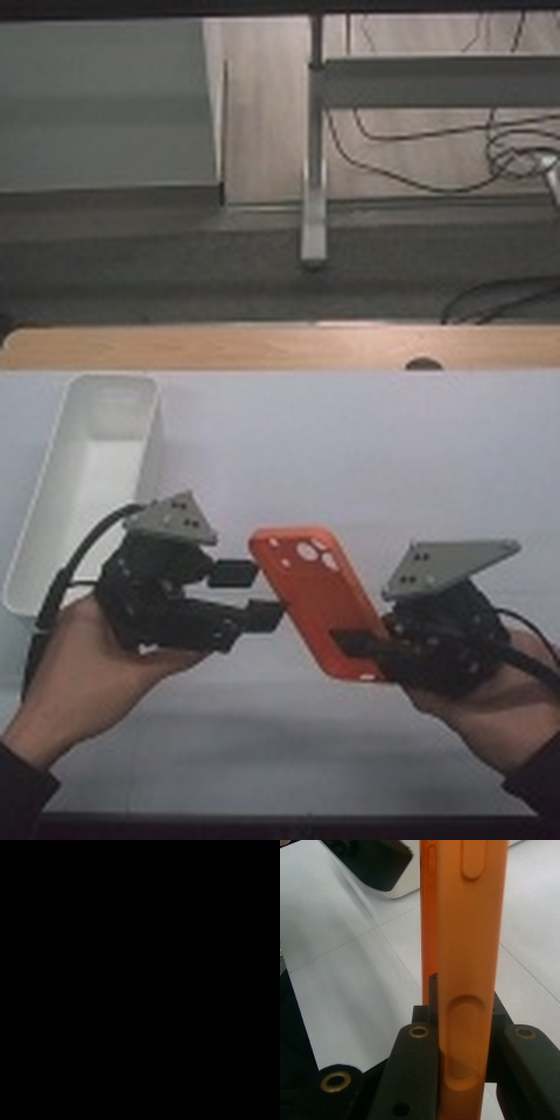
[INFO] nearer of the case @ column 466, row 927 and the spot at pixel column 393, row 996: The case @ column 466, row 927.
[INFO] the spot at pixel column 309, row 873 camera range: 368 mm.
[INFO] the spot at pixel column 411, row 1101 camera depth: 49 mm.
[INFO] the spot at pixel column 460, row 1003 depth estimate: 62 mm.
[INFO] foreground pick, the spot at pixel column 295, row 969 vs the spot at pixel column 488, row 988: The spot at pixel column 488, row 988.
